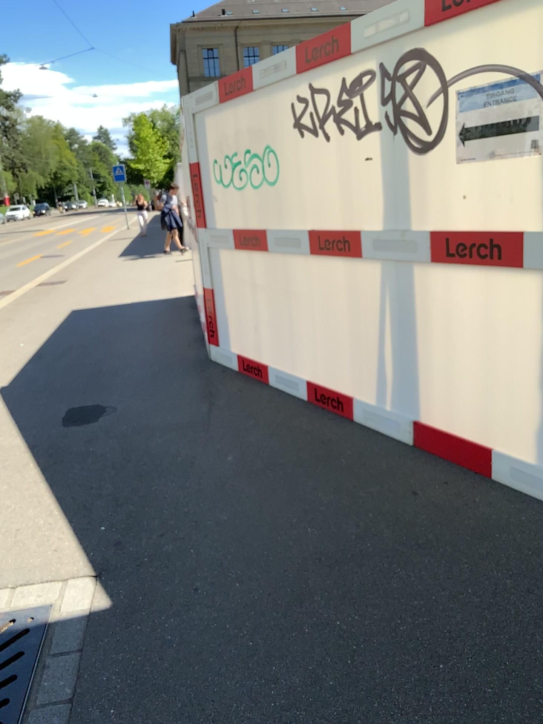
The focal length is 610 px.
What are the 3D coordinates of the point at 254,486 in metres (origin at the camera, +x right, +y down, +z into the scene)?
(-0.09, 0.62, 2.96)

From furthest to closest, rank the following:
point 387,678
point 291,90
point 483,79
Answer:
point 291,90
point 483,79
point 387,678

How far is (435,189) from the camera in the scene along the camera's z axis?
107 inches

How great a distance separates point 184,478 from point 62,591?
0.90 meters

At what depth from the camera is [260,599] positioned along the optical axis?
215cm

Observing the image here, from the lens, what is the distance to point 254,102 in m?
3.84

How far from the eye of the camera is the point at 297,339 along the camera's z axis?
4.09 metres

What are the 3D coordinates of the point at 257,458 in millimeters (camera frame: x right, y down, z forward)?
(-82, 529, 3275)

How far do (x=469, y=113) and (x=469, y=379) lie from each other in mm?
1155

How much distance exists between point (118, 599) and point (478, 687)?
126 cm

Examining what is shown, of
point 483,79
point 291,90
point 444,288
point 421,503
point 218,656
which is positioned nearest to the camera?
point 218,656

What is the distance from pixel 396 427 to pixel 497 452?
0.69m

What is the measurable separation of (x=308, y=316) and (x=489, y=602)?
7.32 feet

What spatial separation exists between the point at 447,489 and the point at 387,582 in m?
0.72

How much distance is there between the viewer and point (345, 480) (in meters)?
2.94

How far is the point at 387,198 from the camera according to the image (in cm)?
300

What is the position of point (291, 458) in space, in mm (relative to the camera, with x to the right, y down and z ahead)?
(100, 524, 3242)

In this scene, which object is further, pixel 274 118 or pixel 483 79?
pixel 274 118

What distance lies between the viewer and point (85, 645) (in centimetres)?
203

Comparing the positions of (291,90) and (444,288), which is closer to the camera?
(444,288)

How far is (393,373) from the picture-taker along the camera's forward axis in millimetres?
3277

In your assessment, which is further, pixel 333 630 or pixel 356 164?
pixel 356 164

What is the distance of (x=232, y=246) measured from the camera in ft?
15.0
